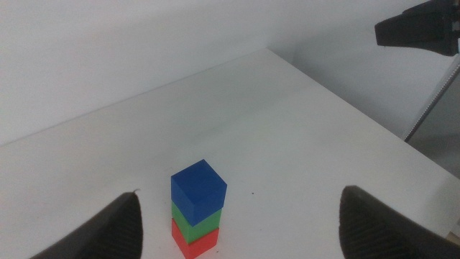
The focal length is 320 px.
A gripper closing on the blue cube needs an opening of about 6.7 centimetres.
